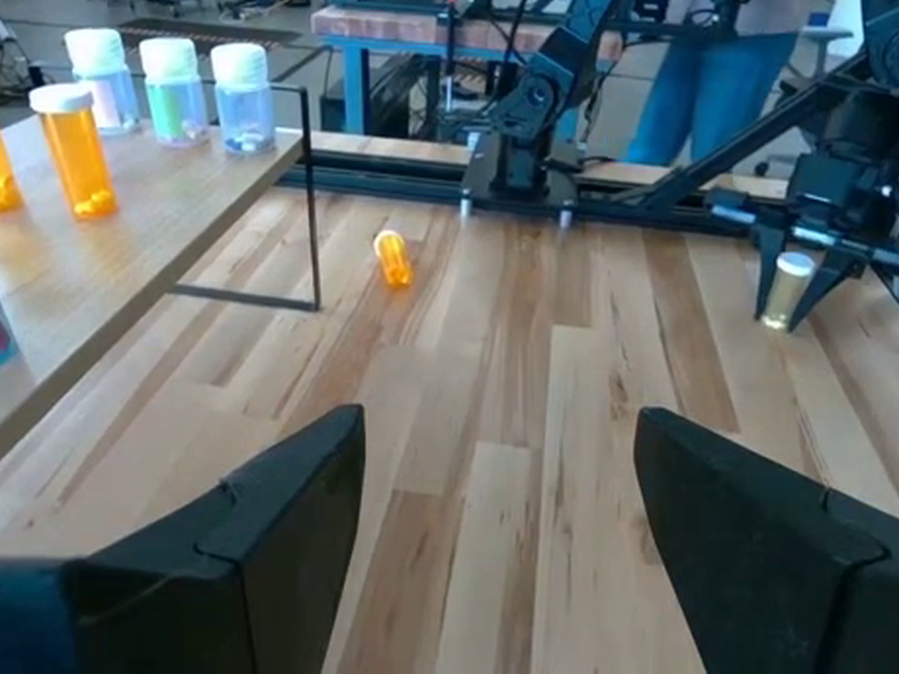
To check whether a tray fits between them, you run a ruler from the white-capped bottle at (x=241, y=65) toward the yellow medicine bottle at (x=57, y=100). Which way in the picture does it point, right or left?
Left.
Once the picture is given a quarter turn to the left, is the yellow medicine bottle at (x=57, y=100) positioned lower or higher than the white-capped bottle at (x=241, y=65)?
Lower.
